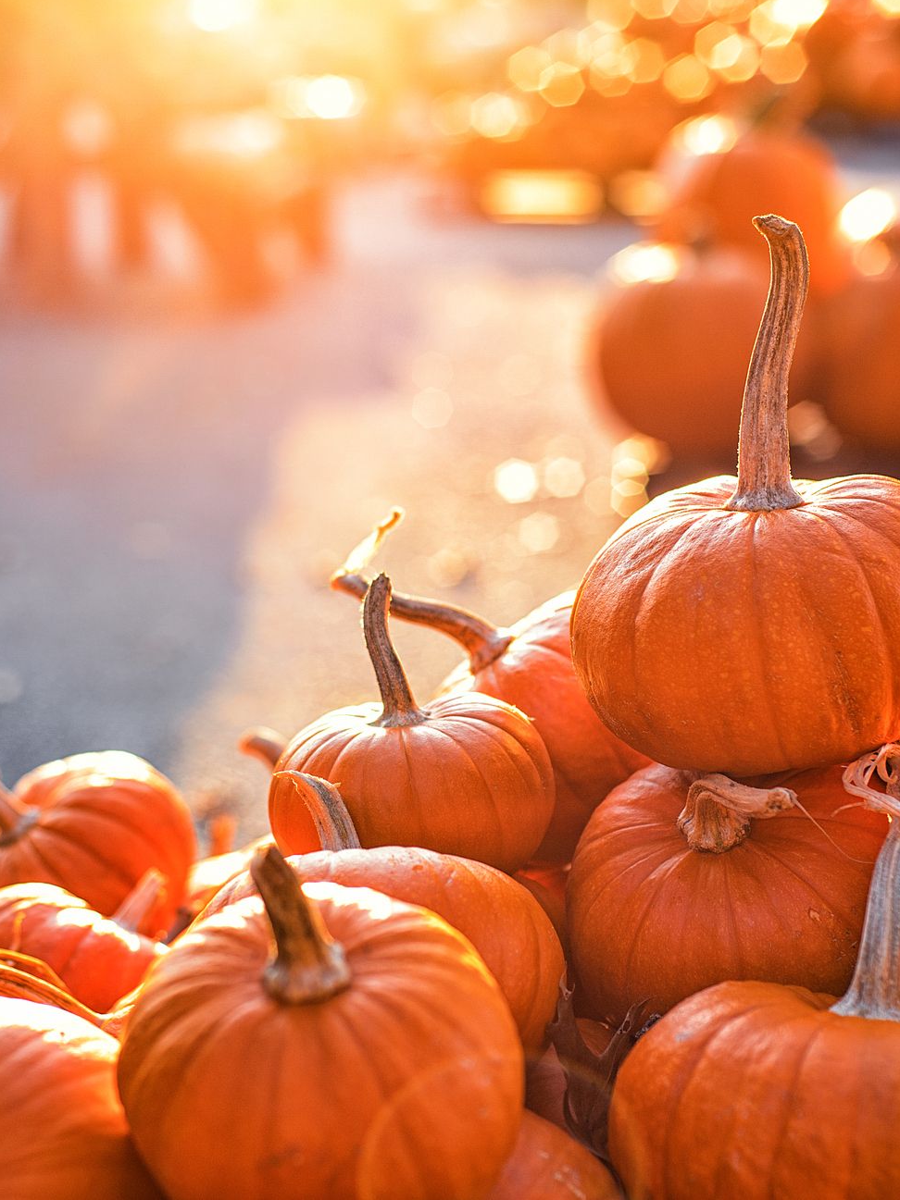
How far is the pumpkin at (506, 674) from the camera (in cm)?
103.4
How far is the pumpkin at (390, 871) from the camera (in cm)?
87.6
